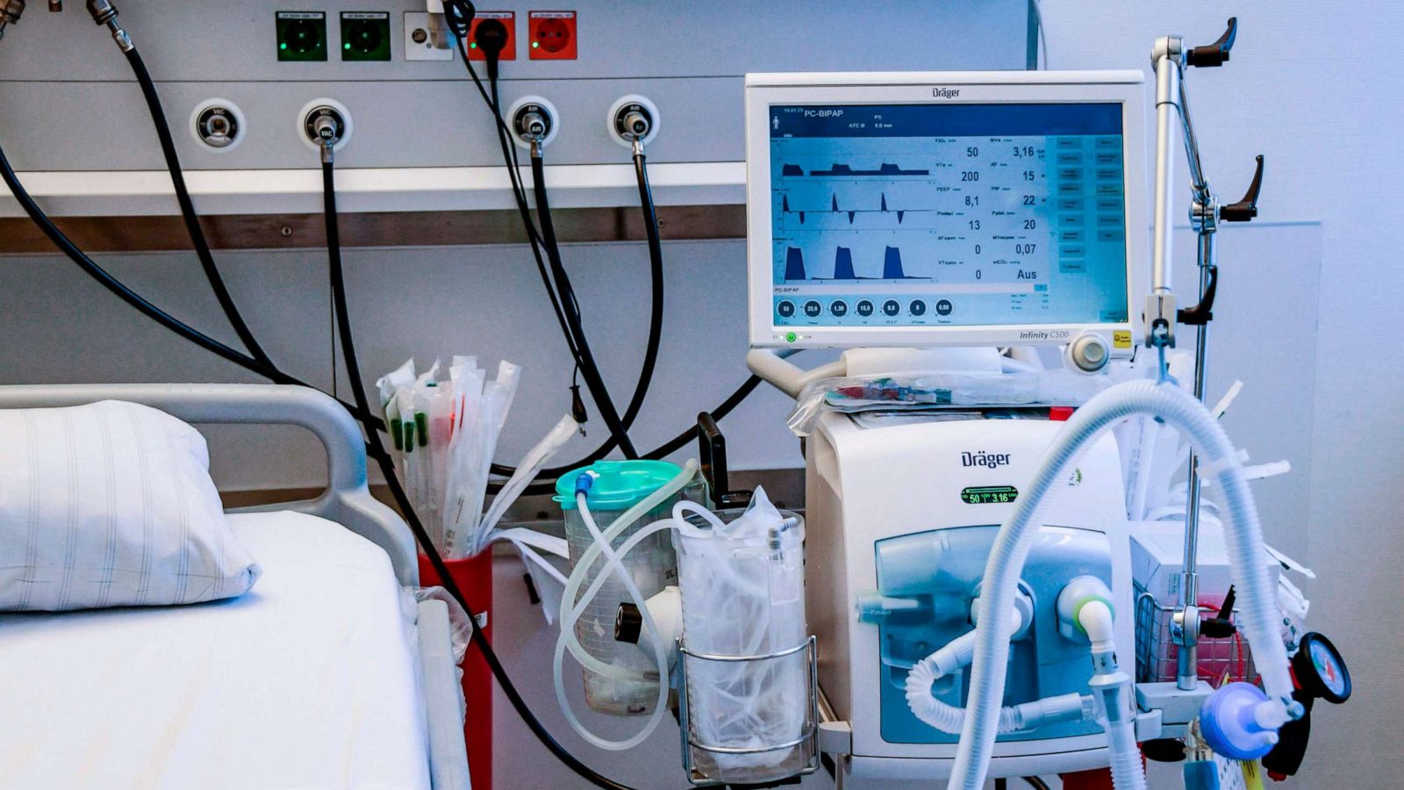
### What's the depth to the clear plastic container at (746, 652)?
4.7 feet or so.

### Compute the real length of the clear plastic container at (746, 652).
Probably 0.9 feet.

### Judging by the image, how wide do you think the clear plastic container at (746, 652) is?
About 0.4 feet, judging by the image.

